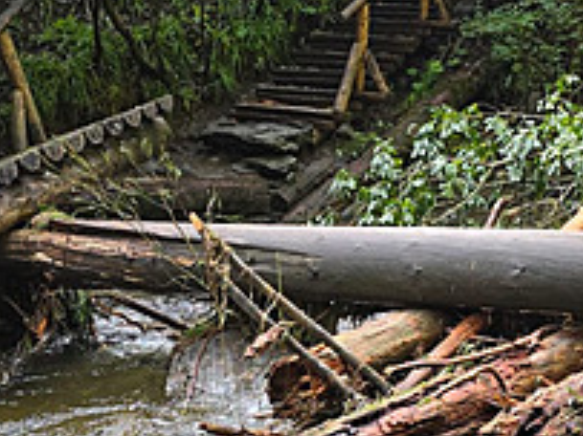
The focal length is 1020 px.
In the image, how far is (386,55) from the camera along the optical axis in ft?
45.6

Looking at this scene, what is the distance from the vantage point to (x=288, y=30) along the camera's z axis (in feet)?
44.7

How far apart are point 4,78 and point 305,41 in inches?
194

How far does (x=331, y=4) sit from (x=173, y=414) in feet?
29.4

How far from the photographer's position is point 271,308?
657 centimetres

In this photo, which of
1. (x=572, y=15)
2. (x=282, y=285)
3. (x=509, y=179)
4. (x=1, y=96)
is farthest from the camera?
(x=572, y=15)

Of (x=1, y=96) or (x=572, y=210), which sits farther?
(x=1, y=96)

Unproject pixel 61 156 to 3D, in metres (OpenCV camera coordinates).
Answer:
(-1.86, -0.50, 8.12)

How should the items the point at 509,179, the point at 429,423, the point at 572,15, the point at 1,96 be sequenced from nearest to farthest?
the point at 429,423
the point at 509,179
the point at 1,96
the point at 572,15

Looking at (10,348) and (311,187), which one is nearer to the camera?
(10,348)

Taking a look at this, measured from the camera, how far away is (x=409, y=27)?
14587 millimetres

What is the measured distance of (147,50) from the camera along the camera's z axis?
37.9ft

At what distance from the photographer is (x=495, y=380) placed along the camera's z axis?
567cm

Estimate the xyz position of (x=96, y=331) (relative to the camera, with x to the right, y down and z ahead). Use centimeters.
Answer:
(-167, 97, 849)

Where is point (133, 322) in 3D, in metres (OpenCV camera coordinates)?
(-1.34, 0.89, 8.47)

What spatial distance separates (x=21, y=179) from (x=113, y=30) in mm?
4054

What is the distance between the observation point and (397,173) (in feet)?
29.9

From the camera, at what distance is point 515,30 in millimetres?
12737

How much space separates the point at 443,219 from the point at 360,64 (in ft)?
15.7

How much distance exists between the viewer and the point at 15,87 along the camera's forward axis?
9266 mm

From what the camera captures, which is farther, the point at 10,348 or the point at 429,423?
the point at 10,348

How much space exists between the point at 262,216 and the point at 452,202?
8.06 ft

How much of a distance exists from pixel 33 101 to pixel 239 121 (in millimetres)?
3134
